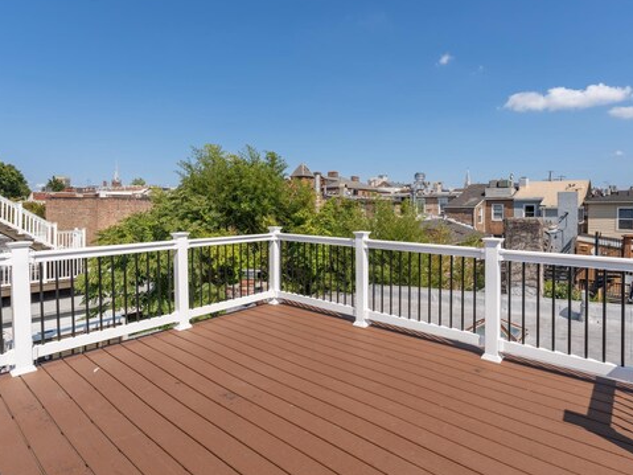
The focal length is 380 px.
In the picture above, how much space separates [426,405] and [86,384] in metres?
2.43

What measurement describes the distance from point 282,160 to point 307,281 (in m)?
4.30

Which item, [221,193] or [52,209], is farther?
[52,209]

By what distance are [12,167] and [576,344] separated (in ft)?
198

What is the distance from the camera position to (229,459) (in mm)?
2012

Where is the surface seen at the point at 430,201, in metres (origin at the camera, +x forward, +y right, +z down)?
(42.83, 12.92, -4.10)

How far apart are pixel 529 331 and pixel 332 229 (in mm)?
5524

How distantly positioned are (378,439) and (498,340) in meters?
1.64

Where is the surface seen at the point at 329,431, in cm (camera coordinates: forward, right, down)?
(223, 8, 110)

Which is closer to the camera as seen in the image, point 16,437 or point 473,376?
point 16,437

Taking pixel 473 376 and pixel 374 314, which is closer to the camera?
pixel 473 376

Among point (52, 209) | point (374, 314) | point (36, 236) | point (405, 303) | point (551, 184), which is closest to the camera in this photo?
point (374, 314)

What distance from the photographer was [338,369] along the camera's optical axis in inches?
123

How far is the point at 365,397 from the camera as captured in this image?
104 inches

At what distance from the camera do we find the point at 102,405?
261cm

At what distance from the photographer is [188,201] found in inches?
340

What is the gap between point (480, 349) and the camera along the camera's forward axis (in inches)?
135

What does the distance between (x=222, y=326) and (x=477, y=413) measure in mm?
2767

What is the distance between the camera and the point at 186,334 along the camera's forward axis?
4.04 metres

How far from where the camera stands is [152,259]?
7026 millimetres

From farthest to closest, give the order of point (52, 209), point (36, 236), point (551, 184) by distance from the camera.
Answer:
point (551, 184) → point (52, 209) → point (36, 236)

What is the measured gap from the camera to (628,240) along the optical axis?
10862 mm

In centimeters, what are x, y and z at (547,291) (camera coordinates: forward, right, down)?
(1168, 717, 166)
